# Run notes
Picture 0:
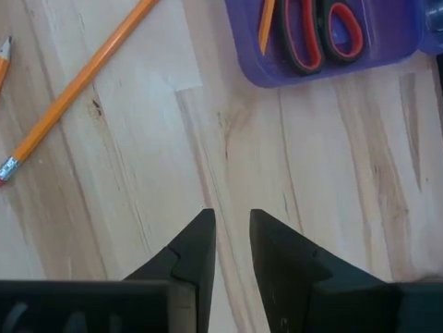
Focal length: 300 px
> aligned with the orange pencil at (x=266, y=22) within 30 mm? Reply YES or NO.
NO.
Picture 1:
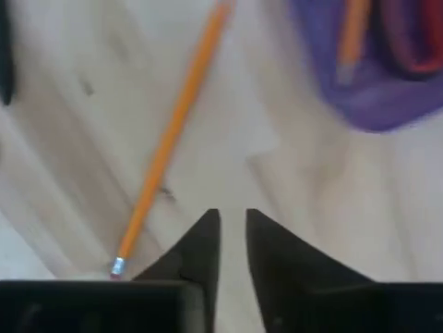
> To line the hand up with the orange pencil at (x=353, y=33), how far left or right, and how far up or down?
Right 62 mm; up 66 mm.
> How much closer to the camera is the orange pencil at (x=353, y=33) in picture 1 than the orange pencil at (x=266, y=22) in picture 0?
70 mm.
